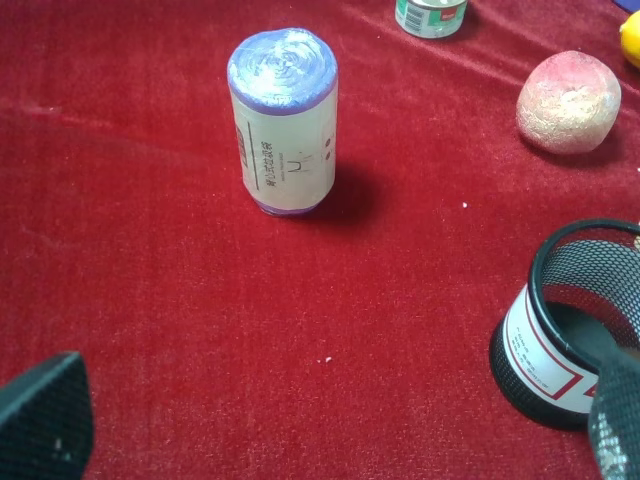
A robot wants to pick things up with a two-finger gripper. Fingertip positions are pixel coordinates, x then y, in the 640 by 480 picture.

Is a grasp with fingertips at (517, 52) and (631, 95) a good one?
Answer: No

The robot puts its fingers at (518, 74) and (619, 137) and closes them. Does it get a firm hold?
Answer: Yes

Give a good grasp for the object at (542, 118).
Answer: [[509, 82], [627, 130]]

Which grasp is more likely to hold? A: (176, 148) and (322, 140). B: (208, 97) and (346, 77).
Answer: B

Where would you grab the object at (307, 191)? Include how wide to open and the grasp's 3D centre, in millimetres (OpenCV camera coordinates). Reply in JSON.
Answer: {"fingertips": [[213, 103], [353, 99]], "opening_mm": 86, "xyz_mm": [-26, -89, 379]}

